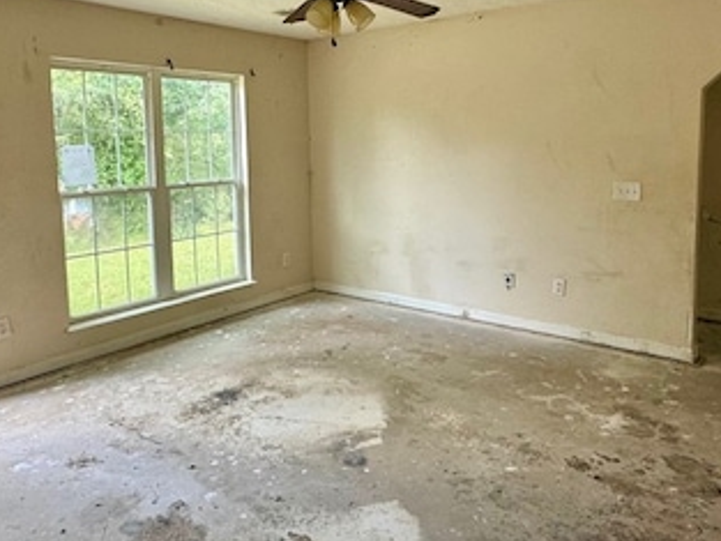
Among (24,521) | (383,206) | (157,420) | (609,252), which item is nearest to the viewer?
(24,521)

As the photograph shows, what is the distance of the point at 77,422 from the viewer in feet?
11.0

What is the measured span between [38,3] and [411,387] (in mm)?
3227

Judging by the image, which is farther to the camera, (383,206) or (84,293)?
(383,206)

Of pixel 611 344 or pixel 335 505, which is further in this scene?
pixel 611 344

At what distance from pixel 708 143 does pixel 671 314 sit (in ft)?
5.04

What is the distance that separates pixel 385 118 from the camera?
198 inches

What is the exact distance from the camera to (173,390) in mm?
3736

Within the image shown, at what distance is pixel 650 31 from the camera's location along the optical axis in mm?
3611

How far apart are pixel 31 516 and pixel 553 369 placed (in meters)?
2.82

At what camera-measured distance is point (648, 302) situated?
3.99 metres

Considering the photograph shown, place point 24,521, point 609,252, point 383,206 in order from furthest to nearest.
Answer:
point 383,206
point 609,252
point 24,521

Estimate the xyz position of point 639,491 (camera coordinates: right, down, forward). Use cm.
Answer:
(113, 88, 260)

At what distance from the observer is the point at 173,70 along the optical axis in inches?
173

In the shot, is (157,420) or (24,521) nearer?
(24,521)

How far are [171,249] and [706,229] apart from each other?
13.5 feet

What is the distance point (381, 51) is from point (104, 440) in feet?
11.4

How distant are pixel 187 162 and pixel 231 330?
1.34m

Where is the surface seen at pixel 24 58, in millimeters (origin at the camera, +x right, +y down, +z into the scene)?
(-2025, -1295, 3624)

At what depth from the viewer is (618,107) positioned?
3.84m

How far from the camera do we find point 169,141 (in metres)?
4.56

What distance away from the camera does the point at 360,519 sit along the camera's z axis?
8.12ft

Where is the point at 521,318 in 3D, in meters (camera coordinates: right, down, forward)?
(1.20, 0.33, 4.62)
